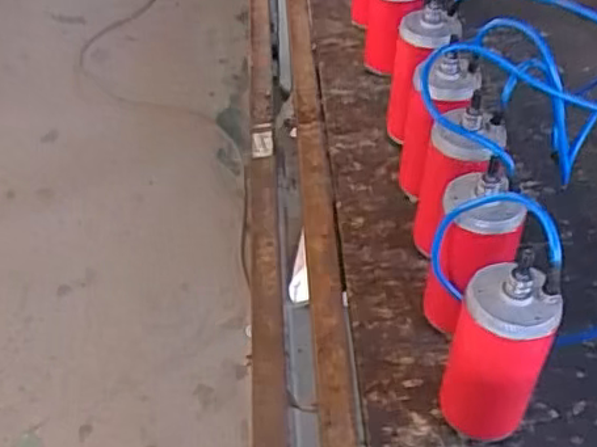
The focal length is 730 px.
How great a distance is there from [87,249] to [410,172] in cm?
116.8

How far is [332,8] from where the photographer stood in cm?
121.5

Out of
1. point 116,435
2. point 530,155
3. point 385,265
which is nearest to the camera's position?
point 385,265

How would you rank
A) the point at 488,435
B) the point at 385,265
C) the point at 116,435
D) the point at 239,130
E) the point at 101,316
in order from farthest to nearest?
1. the point at 239,130
2. the point at 101,316
3. the point at 116,435
4. the point at 385,265
5. the point at 488,435

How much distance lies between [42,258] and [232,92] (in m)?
0.768

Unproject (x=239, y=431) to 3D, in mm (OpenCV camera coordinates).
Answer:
(-122, 431, 1507)

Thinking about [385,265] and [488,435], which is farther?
[385,265]

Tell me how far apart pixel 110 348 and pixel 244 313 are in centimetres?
31.6

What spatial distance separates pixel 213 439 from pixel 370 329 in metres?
0.830

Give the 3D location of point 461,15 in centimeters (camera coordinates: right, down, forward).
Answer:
(18.9, -24.3, 85.9)

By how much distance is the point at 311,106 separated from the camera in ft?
3.370

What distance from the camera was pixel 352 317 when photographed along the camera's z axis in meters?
0.789

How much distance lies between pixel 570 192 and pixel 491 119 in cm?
23.2

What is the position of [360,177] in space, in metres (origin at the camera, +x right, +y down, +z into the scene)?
(0.078, -0.059, 0.937)

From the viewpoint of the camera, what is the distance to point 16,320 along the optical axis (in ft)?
5.472

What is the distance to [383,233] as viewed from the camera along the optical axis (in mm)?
870

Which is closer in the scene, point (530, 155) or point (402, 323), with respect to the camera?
point (402, 323)

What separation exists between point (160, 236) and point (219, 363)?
44.0 cm

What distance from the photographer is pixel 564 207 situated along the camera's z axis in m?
0.894

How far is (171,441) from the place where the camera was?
4.869ft

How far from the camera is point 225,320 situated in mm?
1701

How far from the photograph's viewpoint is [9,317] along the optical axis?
1.669m
